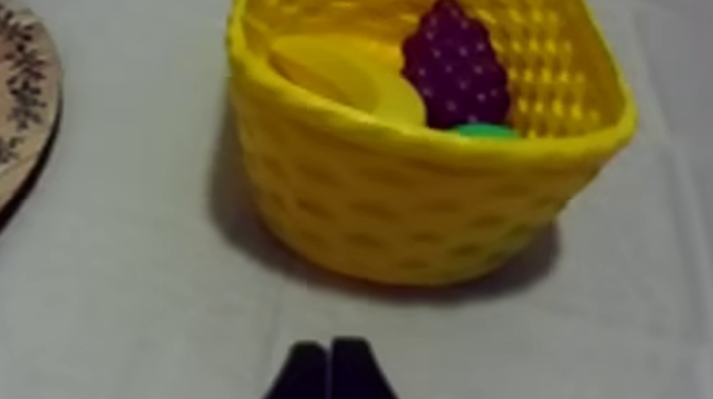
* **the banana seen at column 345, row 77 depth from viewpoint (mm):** 434
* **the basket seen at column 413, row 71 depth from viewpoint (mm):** 402
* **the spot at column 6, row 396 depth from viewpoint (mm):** 259
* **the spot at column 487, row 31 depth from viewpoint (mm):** 430
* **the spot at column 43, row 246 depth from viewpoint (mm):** 311
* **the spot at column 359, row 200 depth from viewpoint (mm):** 283
